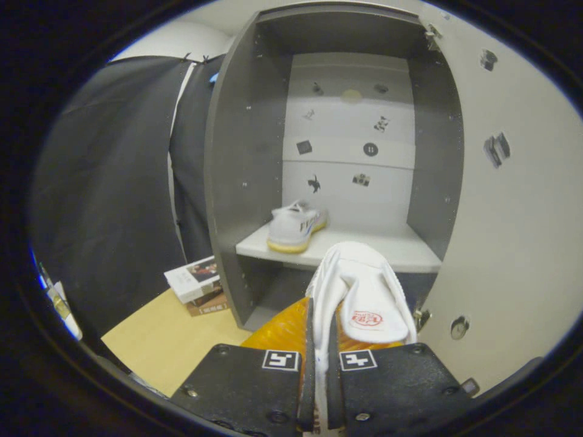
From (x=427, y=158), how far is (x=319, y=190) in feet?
0.921

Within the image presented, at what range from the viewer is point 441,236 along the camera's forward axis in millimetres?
254

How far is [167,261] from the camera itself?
34.78 inches

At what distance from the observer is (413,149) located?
0.391m

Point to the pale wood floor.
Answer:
[165, 345]

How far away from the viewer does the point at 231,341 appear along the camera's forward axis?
40.9 centimetres

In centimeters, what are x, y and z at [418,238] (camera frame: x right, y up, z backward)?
(25.9, -4.8, -34.1)

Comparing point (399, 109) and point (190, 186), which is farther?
point (190, 186)

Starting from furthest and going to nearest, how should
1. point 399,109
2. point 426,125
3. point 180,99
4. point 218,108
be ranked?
point 180,99 → point 399,109 → point 426,125 → point 218,108

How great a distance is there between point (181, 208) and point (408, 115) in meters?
1.045

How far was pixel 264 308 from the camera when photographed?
0.420 metres

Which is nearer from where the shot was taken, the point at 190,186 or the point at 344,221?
the point at 344,221

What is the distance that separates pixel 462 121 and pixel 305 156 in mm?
378

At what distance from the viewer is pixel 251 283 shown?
40.4 centimetres

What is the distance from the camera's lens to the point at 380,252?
0.964 ft

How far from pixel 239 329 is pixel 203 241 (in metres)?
0.574

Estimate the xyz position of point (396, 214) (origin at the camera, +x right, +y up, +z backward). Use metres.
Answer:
(0.269, 0.013, -0.451)

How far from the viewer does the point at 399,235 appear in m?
0.368
